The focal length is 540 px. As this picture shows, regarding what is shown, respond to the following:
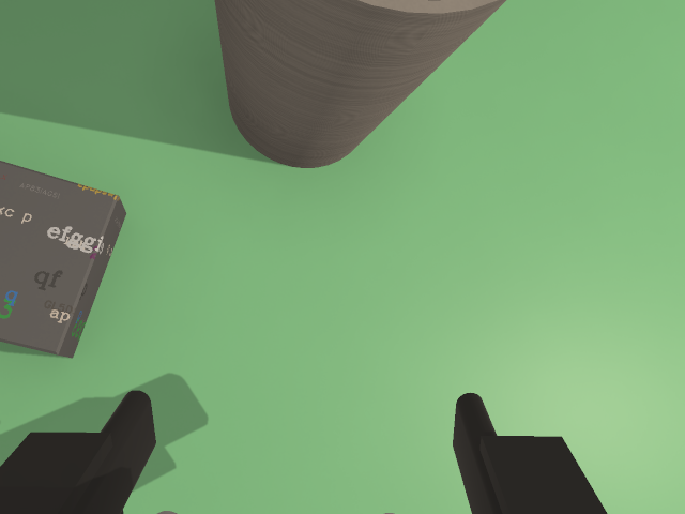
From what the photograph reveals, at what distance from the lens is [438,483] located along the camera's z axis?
0.657ft

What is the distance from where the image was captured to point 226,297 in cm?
19.7

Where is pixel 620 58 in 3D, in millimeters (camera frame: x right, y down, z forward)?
(141, -101, 272)

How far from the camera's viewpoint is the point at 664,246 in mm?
252

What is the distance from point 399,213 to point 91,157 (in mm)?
120

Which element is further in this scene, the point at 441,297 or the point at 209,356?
the point at 441,297

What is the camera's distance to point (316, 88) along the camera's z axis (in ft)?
0.474

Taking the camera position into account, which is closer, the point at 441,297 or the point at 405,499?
the point at 405,499

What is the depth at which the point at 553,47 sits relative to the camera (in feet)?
0.862

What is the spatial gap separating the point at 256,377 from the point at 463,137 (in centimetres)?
13.6

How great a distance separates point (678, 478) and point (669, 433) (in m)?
0.018

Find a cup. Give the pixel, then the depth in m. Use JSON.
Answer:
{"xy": [332, 66], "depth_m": 0.132}

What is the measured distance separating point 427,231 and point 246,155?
0.080 meters

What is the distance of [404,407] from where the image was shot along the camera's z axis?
0.204 meters

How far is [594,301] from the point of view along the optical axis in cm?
23.5

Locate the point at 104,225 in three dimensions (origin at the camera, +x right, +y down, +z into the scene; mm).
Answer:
(-76, -10, 172)

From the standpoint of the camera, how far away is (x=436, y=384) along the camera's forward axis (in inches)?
8.22
